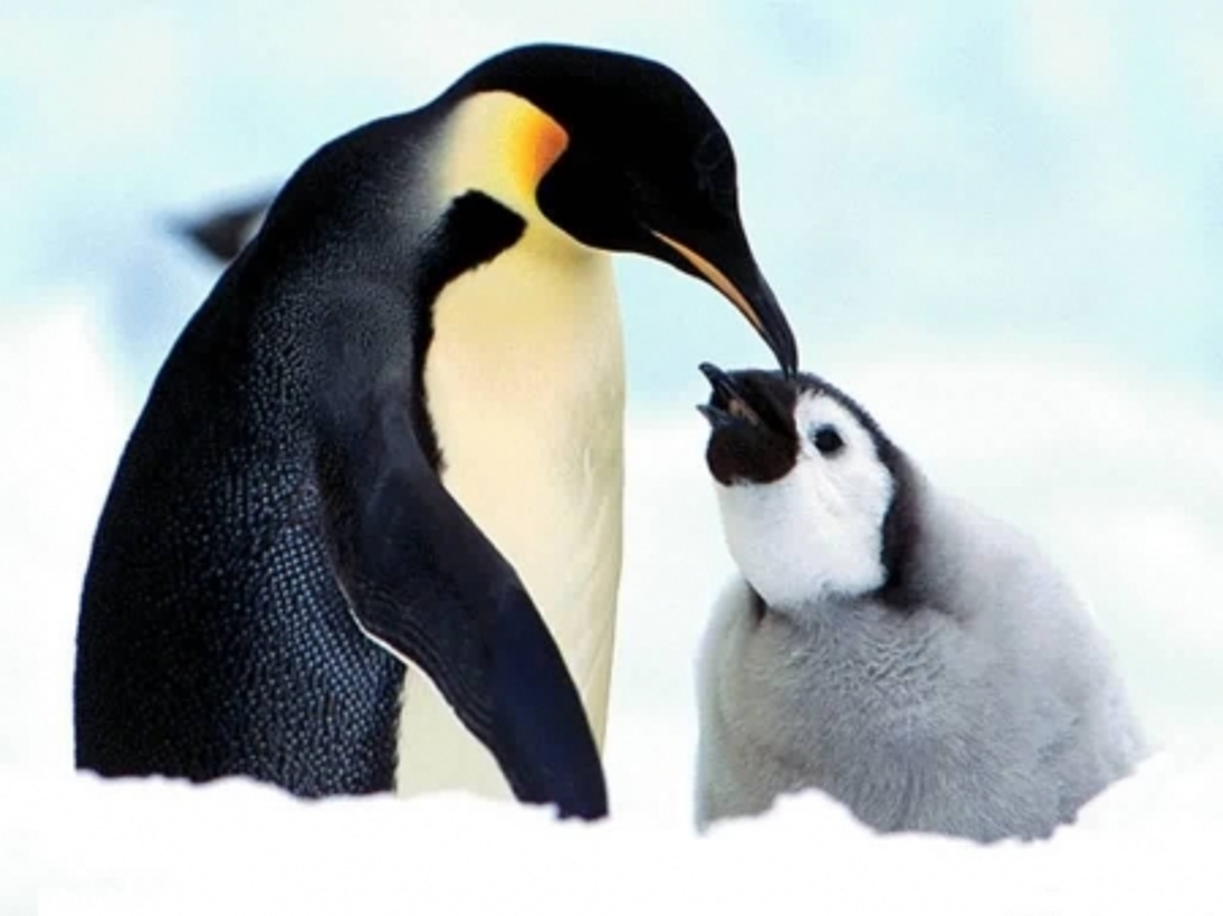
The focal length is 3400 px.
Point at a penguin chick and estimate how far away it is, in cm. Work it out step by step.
Pixel: (887, 637)
Endpoints: (702, 409), (1055, 827)
Span in pixels = sqrt((1055 - 702)^2 + (827 - 409)^2) = 547 px
True span: about 37.5 cm
Distance from the camera = focal length * true span / span in pixels = 3400 * 37.5 / 547 = 233.1 cm
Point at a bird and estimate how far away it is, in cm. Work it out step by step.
Pixel: (406, 452)
Endpoints: (216, 778), (629, 55)
Span in pixels = sqrt((629 - 216)^2 + (778 - 55)^2) = 833 px
True span: about 53.9 cm
Distance from the camera = focal length * true span / span in pixels = 3400 * 53.9 / 833 = 220.0 cm
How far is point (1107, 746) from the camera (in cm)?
231.6
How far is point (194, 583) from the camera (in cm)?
218.8
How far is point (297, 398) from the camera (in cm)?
216.5
